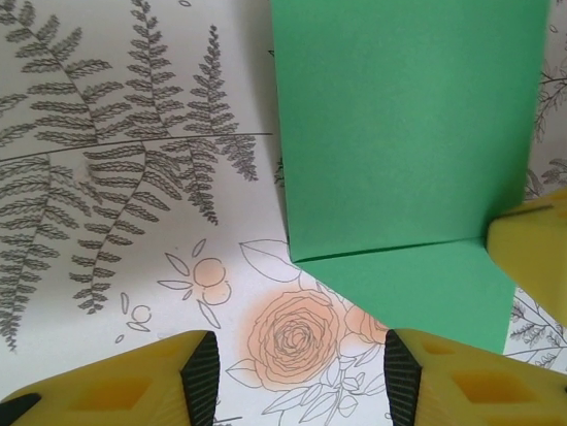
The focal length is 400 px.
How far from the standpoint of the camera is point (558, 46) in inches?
6.96

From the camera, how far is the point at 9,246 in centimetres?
11.3

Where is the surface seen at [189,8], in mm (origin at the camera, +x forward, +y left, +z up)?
(118, 28, 61)

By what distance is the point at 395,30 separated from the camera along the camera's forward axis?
123 mm

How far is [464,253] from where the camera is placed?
0.509 feet

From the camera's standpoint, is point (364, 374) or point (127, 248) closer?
point (127, 248)

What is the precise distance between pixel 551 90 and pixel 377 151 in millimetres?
109

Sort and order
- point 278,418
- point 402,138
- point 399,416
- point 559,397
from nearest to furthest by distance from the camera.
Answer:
point 559,397 → point 399,416 → point 402,138 → point 278,418

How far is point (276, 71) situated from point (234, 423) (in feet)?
0.410

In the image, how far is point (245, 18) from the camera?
0.408ft

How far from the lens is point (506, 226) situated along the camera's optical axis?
0.455ft

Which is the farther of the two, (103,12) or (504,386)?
(103,12)

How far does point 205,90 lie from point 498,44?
0.324 ft

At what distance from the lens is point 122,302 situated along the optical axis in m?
0.127

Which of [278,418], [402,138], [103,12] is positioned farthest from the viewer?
[278,418]

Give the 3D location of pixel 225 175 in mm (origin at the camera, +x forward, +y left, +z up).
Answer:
(132, 19, 12)

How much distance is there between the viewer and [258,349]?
148 millimetres

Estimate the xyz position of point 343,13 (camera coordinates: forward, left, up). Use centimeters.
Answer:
(11.9, -1.8, 6.0)

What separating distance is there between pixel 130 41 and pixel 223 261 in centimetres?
7.3

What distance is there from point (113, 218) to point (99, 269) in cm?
1.6

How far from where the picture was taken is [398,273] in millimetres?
155

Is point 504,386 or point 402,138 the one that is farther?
point 402,138
